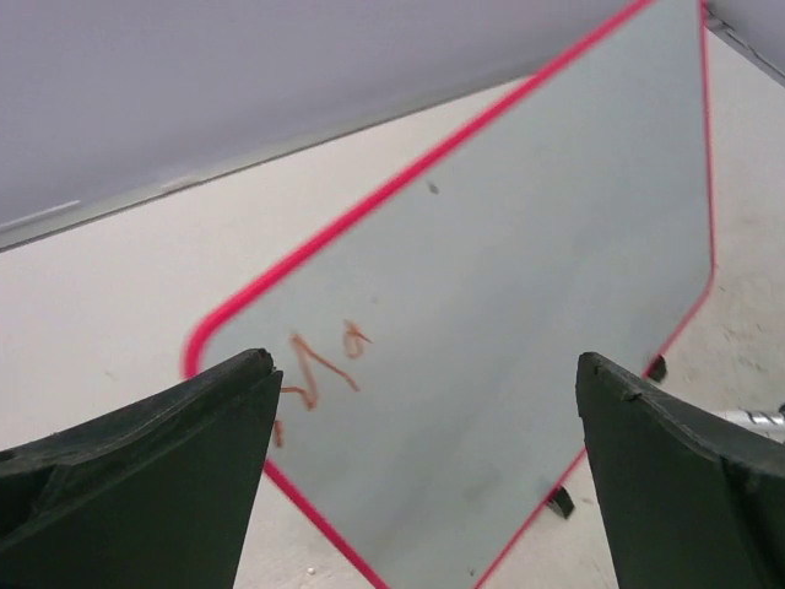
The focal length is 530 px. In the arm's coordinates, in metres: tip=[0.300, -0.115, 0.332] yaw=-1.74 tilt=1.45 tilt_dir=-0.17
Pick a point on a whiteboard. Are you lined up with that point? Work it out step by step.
Whiteboard: pixel (521, 257)
Where the gripper would land if it went straight down: (415, 506)
Error right in the image ≈ 0.058 m
Error up in the image ≈ 0.129 m
Image right, in the arm's axes = (cos(yaw), sin(yaw)) = (cos(-1.74), sin(-1.74)) = (-0.168, -0.986)
Image up, in the arm's axes = (-sin(yaw), cos(yaw)) = (0.986, -0.168)
Move = error right * image right + error up * image up = 0.058 * (-0.168, -0.986) + 0.129 * (0.986, -0.168) = (0.117, -0.079) m
Target = tip + move = (0.300, -0.115) + (0.117, -0.079) = (0.417, -0.194) m
Length of the move = sqrt(0.117^2 + (-0.079)^2) = 0.141 m
Lined up (within 0.02 m)? 0.141 >= 0.02, so no
